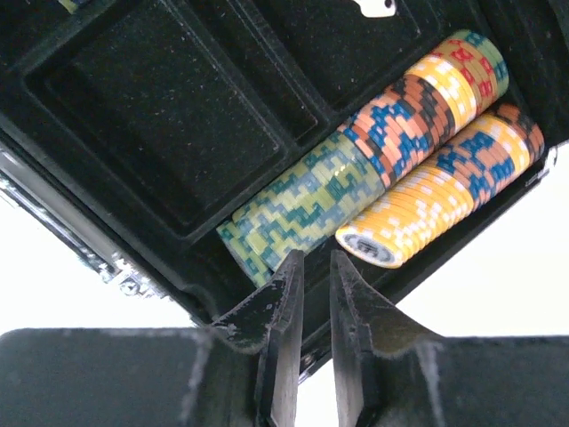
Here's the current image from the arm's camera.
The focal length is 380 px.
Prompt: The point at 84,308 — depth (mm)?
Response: 224 mm.

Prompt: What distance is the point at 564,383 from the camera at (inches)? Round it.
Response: 1 in.

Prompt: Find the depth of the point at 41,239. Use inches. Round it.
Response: 8 in.

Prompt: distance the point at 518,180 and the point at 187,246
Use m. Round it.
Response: 0.18 m.

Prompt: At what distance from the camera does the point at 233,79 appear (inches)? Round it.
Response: 7 in.

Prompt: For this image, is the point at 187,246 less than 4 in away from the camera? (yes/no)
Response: No.

